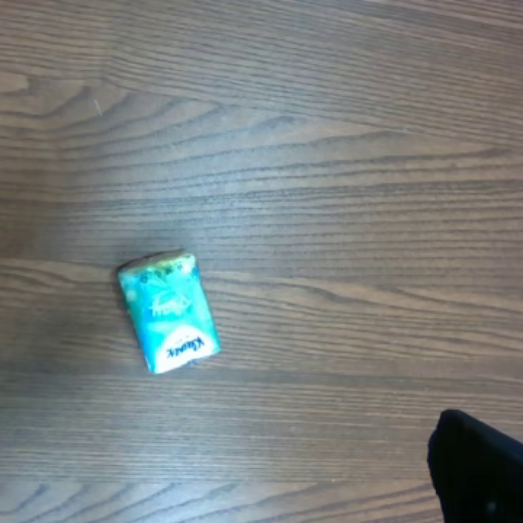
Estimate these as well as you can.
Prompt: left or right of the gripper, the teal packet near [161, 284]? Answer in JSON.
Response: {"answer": "left"}

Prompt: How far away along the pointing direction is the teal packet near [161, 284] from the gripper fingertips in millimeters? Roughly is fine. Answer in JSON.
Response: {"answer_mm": 202}

